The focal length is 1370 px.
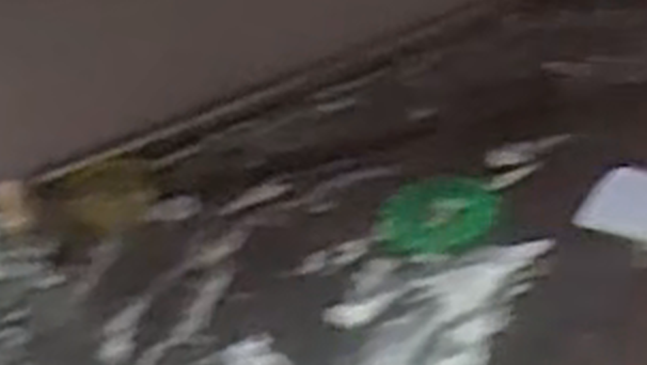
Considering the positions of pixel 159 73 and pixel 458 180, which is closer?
pixel 458 180

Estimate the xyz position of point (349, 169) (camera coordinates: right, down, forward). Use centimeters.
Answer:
(2.5, -1.2, 133.7)

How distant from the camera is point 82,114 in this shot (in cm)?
143.1

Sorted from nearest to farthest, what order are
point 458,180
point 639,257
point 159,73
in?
point 639,257, point 458,180, point 159,73

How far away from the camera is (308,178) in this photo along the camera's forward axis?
134.0 cm

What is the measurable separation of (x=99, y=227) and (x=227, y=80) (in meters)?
0.250

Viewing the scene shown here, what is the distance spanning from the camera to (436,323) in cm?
108.6

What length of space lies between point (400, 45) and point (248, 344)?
21.68 inches

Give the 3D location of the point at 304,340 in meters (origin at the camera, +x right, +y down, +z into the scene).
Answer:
(-0.015, 0.127, 1.109)

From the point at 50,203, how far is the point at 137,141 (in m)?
0.137

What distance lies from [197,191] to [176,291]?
0.627ft

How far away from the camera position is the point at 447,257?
116.5 cm

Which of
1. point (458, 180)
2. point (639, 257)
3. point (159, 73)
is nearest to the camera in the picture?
point (639, 257)

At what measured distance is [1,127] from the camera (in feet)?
4.602

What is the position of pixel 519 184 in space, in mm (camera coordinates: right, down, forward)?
(180, 2, 1250)

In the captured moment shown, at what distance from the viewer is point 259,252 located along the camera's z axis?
4.084 feet

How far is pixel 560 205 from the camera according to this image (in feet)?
3.965

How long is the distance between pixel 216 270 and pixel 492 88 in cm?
35.9

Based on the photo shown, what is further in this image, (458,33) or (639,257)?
(458,33)

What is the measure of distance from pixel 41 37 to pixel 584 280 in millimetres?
609

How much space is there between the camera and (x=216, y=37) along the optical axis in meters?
1.477

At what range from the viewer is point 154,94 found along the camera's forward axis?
1.464 metres
